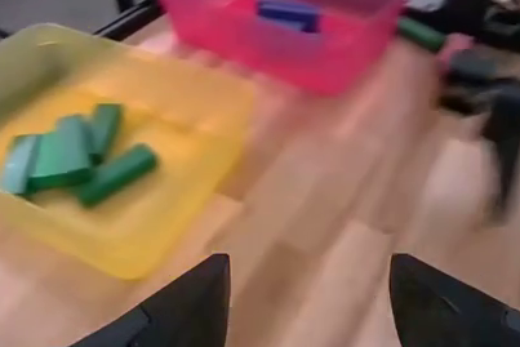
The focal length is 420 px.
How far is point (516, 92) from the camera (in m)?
0.259
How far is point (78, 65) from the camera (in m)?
0.445
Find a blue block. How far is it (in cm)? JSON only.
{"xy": [275, 9], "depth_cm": 51.6}
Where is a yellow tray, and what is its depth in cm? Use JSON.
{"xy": [54, 70], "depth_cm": 44.8}
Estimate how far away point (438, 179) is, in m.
0.375
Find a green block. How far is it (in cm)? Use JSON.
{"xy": [134, 164], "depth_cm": 36.2}
